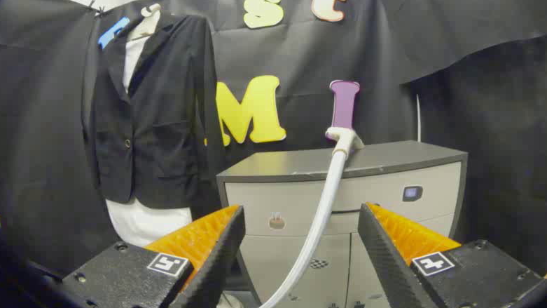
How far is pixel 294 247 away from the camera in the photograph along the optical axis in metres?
0.46

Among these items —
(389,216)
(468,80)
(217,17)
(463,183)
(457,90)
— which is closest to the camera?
(389,216)

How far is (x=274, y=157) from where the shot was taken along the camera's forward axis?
0.65 m

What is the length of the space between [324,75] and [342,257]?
83.4cm

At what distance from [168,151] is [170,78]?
0.22m

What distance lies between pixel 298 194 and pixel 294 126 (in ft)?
1.94

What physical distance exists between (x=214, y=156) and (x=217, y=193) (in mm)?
112

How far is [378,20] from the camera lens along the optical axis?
81.0cm

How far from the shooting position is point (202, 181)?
21.91 inches

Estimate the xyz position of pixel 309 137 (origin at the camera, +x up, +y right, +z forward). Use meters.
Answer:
(0.085, 0.158, 0.994)

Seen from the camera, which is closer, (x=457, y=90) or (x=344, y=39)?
(x=457, y=90)

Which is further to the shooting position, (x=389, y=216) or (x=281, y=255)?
(x=281, y=255)

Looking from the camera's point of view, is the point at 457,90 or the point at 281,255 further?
the point at 457,90

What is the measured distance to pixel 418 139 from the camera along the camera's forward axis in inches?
33.77

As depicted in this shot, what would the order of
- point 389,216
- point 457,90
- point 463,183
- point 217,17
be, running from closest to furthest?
point 389,216 < point 463,183 < point 457,90 < point 217,17

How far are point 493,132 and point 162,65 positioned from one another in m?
0.96

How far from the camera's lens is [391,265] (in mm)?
84

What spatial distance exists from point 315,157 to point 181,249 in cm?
50.5

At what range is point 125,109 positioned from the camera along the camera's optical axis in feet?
1.70

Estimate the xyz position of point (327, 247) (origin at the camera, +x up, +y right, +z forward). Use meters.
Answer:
(-0.237, 0.107, 0.443)

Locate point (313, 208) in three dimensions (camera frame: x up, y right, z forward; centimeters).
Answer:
(-12.7, 7.6, 43.5)

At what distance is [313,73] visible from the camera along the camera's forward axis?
0.93 metres

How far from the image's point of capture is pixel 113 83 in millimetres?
492
